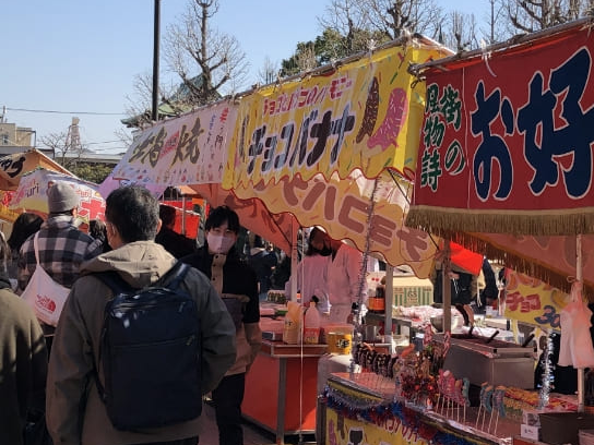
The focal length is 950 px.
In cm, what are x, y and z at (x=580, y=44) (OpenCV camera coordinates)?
(147, -93, 480)

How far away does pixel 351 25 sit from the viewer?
29840 mm

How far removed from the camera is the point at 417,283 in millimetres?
16296

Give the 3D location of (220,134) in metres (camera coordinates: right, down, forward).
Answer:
(-0.85, -0.98, 10.69)

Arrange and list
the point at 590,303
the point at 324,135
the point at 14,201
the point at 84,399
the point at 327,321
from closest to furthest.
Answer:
the point at 84,399 < the point at 590,303 < the point at 324,135 < the point at 327,321 < the point at 14,201

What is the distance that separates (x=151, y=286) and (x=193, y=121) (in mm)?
8178

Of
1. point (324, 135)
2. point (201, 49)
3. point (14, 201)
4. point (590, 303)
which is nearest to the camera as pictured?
point (590, 303)

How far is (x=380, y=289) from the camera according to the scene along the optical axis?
12.4 m

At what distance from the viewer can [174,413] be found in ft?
12.6

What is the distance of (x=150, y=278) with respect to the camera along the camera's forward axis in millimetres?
3985

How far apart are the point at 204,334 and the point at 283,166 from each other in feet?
14.4

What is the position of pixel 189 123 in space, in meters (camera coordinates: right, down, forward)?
(-1.34, -1.25, 12.16)

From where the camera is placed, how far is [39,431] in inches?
162

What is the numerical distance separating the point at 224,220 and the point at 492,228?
201 centimetres

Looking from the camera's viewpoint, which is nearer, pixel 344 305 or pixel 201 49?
pixel 344 305

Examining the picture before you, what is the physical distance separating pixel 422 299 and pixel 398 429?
9704mm

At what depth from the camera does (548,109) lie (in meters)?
5.06

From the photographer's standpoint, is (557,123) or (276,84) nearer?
(557,123)

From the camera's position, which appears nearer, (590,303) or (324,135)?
(590,303)

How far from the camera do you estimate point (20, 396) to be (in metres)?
4.06

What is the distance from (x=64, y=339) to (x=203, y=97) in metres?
27.7

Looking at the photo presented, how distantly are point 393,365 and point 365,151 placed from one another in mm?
1618

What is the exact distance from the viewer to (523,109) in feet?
17.4
